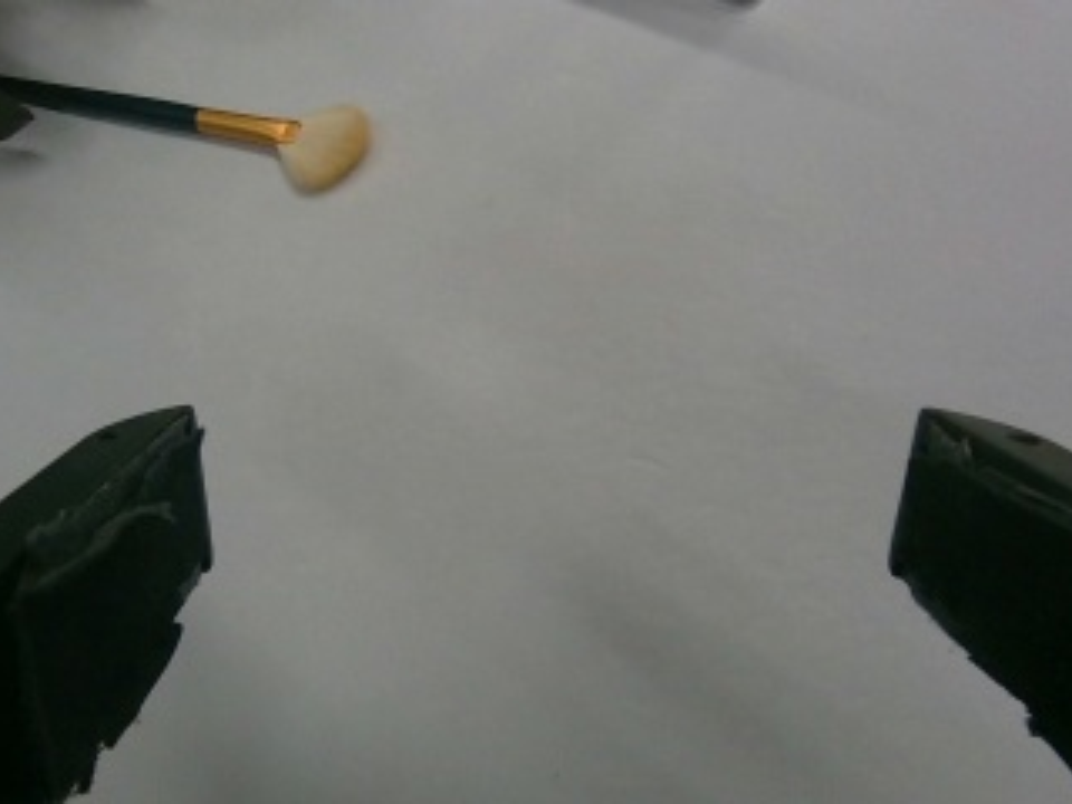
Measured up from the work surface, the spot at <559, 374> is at 0.0 cm.
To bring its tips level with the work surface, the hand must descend 5.6 cm.
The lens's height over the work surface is 16.1 cm.
